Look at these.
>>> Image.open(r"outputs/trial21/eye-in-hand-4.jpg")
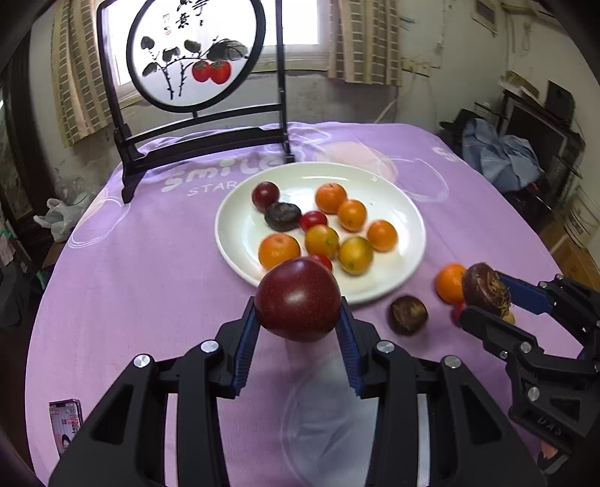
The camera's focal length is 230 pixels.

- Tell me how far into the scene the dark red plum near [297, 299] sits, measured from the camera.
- 9.7 cm.
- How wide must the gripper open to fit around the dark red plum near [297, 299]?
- 4.0 cm.
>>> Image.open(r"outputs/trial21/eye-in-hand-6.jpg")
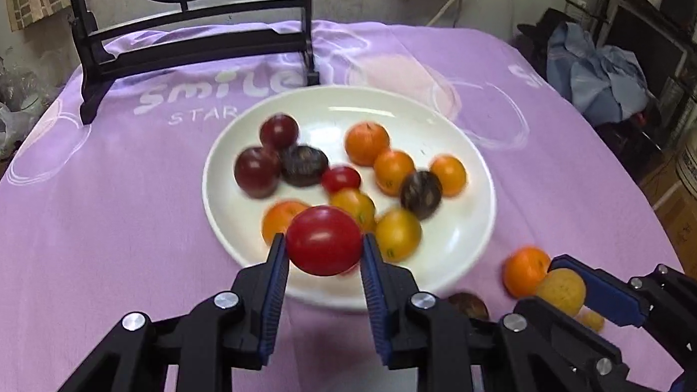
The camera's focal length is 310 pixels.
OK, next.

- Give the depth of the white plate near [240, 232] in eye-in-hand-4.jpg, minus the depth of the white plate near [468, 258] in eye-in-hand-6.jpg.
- 8.7 cm.
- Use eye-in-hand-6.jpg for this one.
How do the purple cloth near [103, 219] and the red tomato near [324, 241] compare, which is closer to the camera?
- The red tomato.
